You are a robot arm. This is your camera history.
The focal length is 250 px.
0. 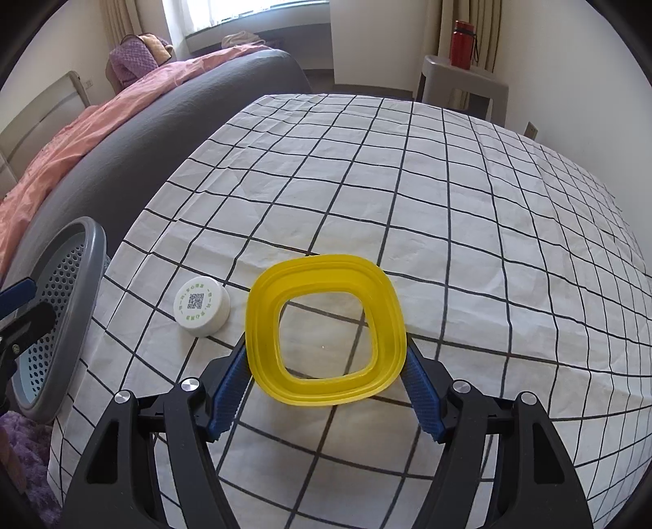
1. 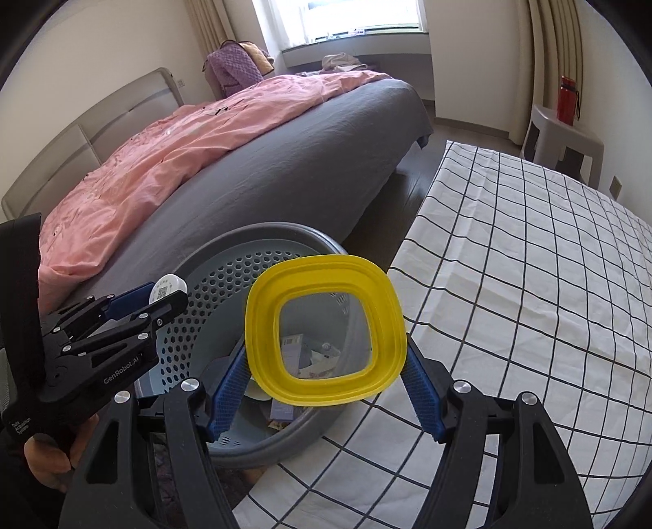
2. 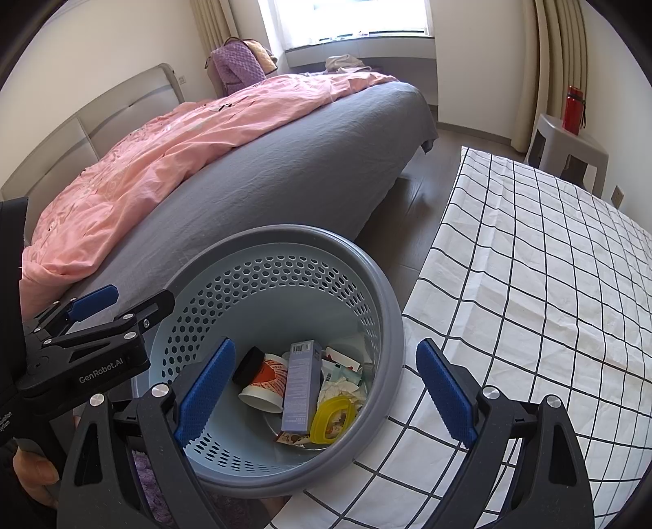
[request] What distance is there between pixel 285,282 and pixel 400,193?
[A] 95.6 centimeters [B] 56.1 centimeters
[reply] A
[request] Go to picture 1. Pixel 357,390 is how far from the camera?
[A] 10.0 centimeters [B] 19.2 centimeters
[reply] A
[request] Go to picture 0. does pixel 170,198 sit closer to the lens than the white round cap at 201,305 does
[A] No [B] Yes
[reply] A
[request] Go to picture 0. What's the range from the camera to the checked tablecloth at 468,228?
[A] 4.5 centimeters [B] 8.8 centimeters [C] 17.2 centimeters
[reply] C
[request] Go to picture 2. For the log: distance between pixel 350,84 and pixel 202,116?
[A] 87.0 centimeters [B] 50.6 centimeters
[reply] B
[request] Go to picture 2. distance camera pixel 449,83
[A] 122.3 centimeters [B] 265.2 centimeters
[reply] A
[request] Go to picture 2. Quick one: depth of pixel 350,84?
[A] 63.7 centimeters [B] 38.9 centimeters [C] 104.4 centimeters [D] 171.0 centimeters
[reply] A
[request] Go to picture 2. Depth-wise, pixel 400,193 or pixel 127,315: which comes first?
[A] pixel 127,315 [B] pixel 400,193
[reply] A
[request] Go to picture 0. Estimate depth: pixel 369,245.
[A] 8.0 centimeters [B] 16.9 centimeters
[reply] B
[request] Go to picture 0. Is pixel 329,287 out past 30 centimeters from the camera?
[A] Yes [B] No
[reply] B
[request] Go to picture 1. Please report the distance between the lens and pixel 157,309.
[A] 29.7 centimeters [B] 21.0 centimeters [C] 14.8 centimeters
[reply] C
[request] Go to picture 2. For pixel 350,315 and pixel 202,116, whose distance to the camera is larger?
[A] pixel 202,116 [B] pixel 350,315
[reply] A
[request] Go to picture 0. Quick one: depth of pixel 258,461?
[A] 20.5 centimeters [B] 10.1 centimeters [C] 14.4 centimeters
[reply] B
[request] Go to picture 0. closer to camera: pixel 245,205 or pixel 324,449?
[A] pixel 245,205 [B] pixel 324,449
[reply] B
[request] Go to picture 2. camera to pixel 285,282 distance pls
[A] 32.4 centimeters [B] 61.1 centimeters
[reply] A
